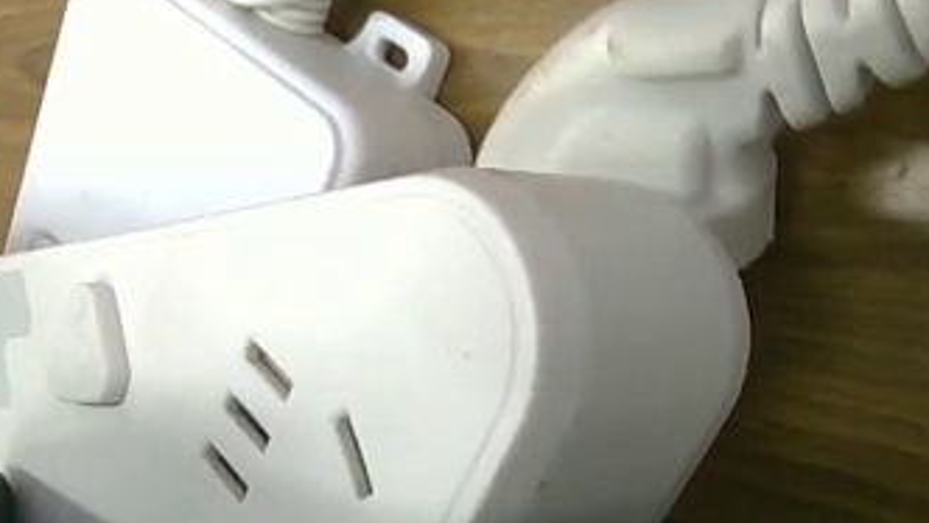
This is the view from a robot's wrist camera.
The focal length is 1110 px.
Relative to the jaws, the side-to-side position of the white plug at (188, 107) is 1.6 centimeters to the left.
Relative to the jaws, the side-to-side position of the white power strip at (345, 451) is 0.7 centimeters to the right.
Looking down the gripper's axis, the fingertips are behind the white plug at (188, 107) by 6.2 centimeters.
